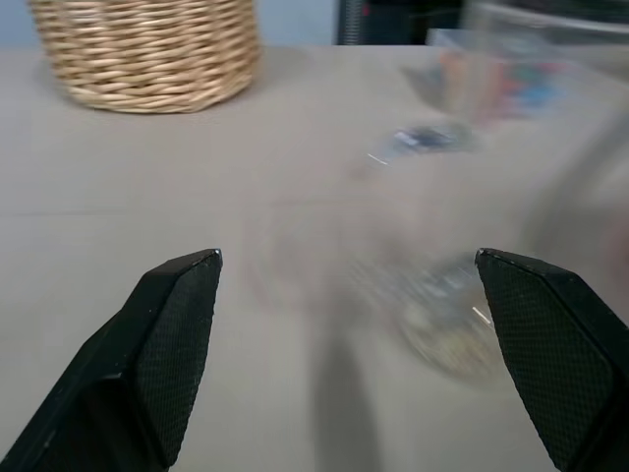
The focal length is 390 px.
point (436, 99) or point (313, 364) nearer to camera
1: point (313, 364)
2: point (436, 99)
1
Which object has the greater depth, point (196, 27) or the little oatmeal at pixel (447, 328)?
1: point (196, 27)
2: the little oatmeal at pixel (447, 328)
1
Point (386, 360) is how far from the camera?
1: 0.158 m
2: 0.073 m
1
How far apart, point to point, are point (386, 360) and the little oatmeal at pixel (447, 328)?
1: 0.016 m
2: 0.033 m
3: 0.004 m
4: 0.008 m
2
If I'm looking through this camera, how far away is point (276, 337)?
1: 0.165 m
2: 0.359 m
1
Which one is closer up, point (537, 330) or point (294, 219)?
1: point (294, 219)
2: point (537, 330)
2
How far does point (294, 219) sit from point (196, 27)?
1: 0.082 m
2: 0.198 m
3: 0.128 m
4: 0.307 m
2
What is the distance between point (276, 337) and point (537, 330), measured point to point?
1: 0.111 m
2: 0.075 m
1
